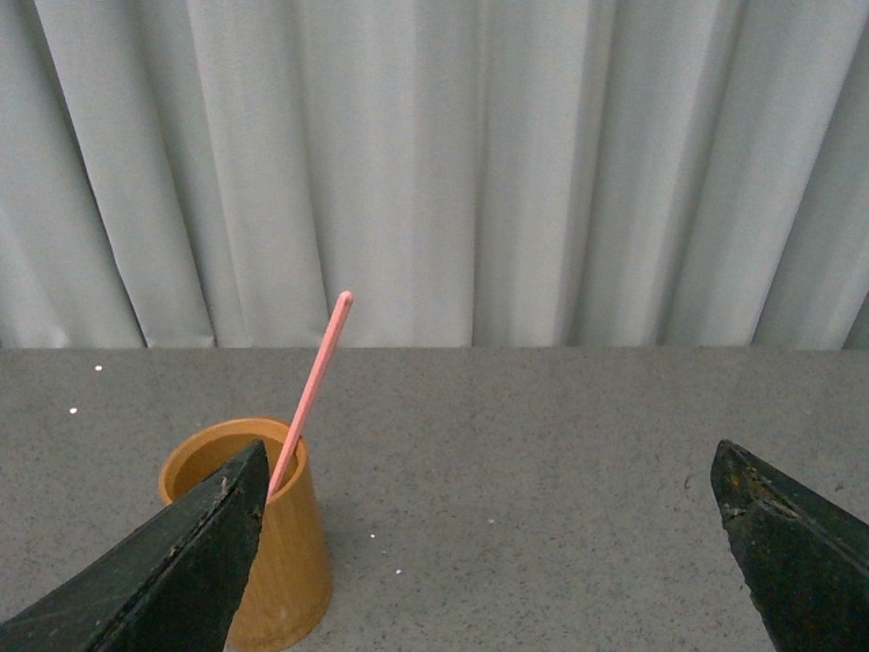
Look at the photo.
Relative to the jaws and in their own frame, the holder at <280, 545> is 0.10 metres to the left, 0.19 metres down and 0.13 metres forward.
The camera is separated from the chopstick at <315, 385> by 0.31 metres.
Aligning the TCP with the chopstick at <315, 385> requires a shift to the left.
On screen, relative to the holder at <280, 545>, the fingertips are higher.
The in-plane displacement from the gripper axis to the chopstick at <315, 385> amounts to 0.08 metres to the left and 0.11 metres down.
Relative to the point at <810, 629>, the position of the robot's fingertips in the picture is higher.
